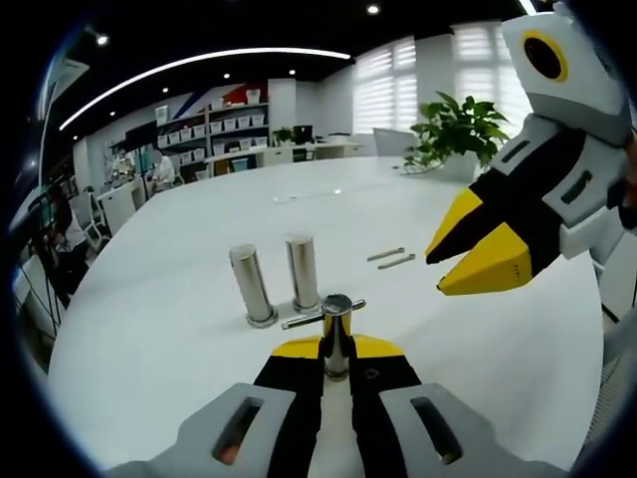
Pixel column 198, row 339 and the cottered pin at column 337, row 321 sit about 5 in from each other.
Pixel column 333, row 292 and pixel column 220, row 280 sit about 5 in from each other.
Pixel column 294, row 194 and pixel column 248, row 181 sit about 11 in from each other.
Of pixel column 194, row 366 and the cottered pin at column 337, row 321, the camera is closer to the cottered pin at column 337, row 321.
